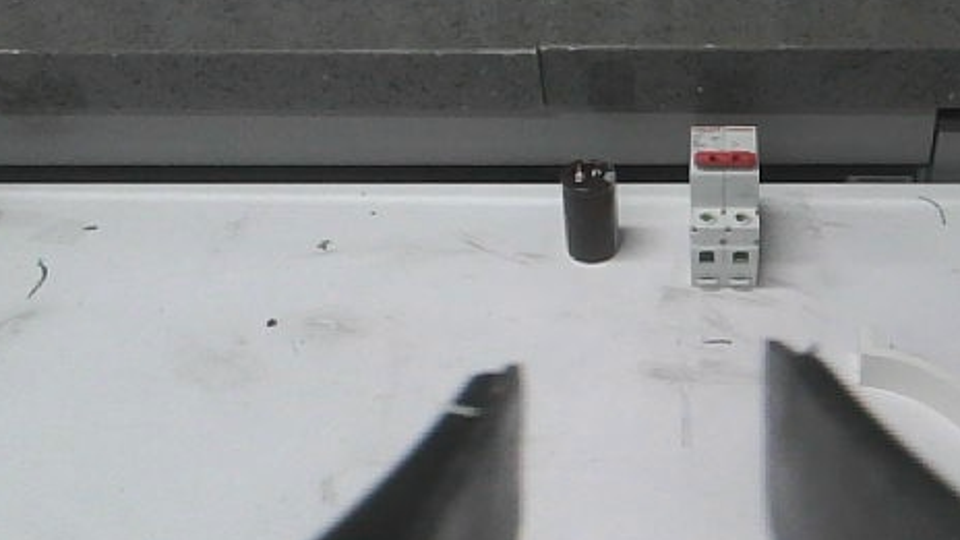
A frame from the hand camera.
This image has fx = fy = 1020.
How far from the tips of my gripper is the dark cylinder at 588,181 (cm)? About 42.9 centimeters from the dark cylinder at 588,181.
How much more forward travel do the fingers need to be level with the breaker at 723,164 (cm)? About 38.4 centimeters, forward only.
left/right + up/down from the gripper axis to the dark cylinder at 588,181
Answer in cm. The gripper should go 2.9 centimeters left and 12.9 centimeters down.
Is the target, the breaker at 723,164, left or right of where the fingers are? right
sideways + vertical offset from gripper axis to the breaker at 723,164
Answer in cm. The alignment correction needed for the breaker at 723,164 in the end effector's frame is 4.1 centimeters right and 11.1 centimeters down.
